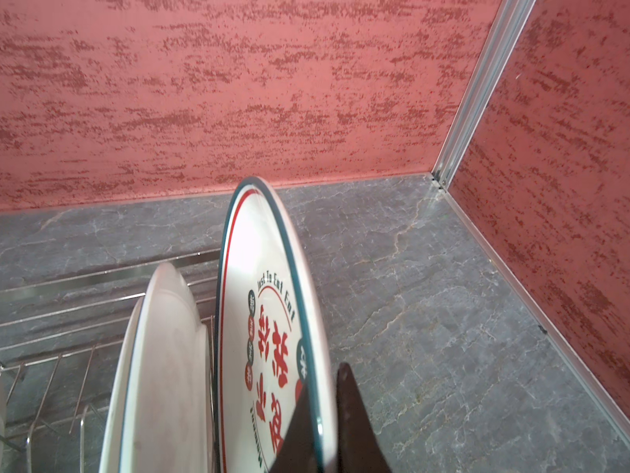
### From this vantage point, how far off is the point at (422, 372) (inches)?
12.3

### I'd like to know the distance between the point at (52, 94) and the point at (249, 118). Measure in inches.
10.0

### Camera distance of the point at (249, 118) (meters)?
0.436

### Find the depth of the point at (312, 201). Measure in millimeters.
493

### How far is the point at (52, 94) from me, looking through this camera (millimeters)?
363

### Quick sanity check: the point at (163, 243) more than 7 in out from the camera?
yes

